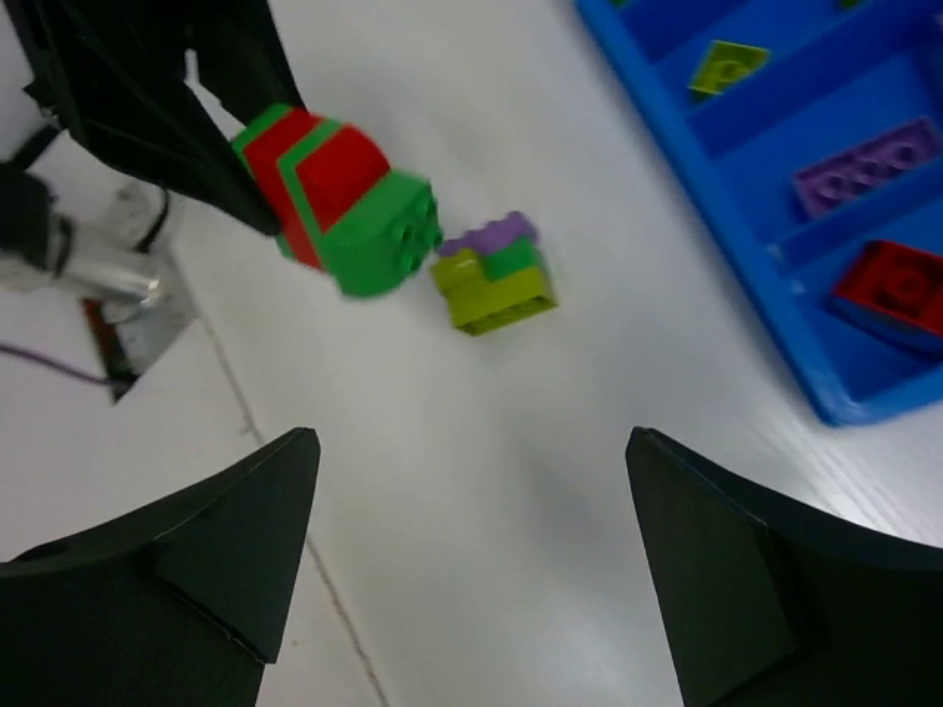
### From which side should air be blown at the blue tray seen at x=846, y=77 to move it away from the photo's middle, left or right?
1: right
2: left
2: left

### If the robot turned its wrist camera as little as possible so that the blue tray seen at x=846, y=77 just slipped out of view, would it turn left or right?
1: left
2: right
1: left

### Swiping the purple lego seen at x=843, y=177 away from the gripper: right or left, from the camera's view?
1: left
2: right
2: right

### Which way, left or right, is the correct direction to pan the camera to centre the purple lego seen at x=843, y=177?
1: left
2: right
2: right

